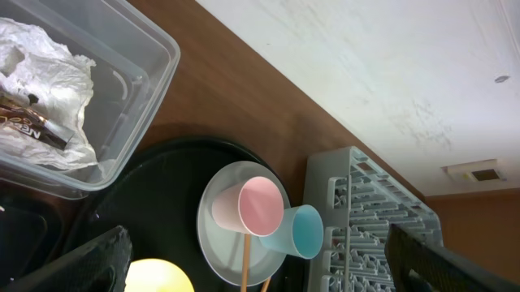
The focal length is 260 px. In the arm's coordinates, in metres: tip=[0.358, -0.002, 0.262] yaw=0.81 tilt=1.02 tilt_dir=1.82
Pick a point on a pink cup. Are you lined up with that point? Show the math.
Pink cup: at (248, 205)
Spot straight below the gripper: (97, 240)
Error right in the picture ≈ 0.150 m
Error up in the picture ≈ 0.045 m
Picture right, in the arm's axes = (cos(yaw), sin(yaw)) = (cos(0.81), sin(0.81)) = (0.689, 0.724)
Picture up, in the arm's axes = (-sin(yaw), cos(yaw)) = (-0.724, 0.689)
Move = error right × picture right + error up × picture up = 0.150 × (0.689, 0.724) + 0.045 × (-0.724, 0.689) = (0.071, 0.140) m
Target = tip + move = (0.358, -0.002) + (0.071, 0.140) = (0.429, 0.138) m
Distance to move = √(0.071² + 0.140²) = 0.157 m
Lined up (within 0.02 m)? 0.157 ≥ 0.02, so no
